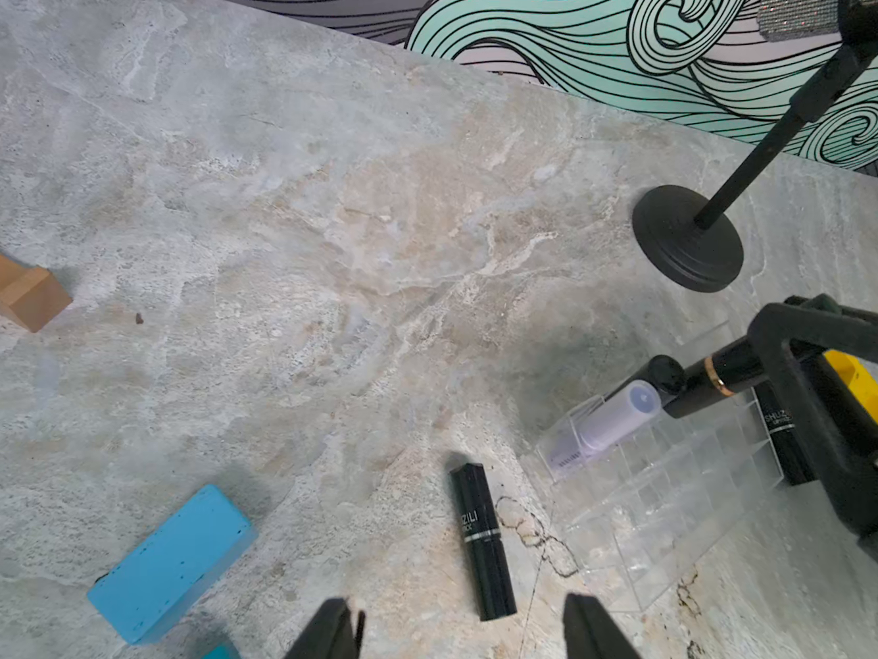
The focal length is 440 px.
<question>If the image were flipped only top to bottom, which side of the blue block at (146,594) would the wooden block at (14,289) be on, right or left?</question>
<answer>left</answer>
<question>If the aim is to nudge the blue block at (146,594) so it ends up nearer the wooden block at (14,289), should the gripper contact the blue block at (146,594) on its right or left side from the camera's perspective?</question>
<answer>right</answer>
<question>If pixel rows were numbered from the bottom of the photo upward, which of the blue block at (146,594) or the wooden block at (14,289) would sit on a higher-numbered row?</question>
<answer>the wooden block</answer>
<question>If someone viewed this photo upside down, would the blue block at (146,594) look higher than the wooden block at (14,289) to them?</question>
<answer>yes</answer>
